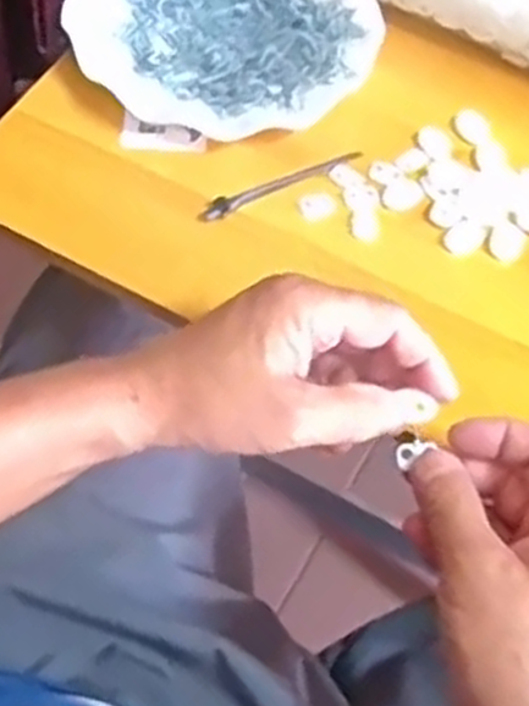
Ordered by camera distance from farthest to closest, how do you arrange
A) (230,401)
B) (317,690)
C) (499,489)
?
(317,690) → (499,489) → (230,401)

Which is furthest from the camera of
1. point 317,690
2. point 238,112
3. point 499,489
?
point 238,112

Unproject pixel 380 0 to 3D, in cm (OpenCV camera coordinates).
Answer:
(7.4, -22.4, 60.5)

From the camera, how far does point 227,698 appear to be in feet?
1.481

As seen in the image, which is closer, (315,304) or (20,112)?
(315,304)

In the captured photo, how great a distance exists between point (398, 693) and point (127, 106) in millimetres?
361

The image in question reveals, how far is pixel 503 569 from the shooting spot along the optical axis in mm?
390

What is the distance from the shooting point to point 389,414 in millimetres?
420

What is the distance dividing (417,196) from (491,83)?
0.110 metres

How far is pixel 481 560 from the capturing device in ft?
1.291

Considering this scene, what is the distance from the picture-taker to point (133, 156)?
548 millimetres

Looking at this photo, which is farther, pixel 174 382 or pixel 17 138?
pixel 17 138

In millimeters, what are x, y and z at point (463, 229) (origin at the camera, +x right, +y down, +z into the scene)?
(109, -69, 536)

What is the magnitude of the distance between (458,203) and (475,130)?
64 mm

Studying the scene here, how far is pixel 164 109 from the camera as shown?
553 millimetres

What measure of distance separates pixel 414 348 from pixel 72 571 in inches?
8.00

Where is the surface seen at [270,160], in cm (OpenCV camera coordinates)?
(0.4, -11.0, 54.7)

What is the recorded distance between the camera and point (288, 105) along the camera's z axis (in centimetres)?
55.1

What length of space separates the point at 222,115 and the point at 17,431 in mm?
245

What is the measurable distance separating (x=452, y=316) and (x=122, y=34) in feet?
0.844

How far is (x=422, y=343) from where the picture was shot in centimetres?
42.1

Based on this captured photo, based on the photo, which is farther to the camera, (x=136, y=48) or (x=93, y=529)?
(x=136, y=48)

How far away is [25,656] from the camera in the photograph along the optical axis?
0.470m
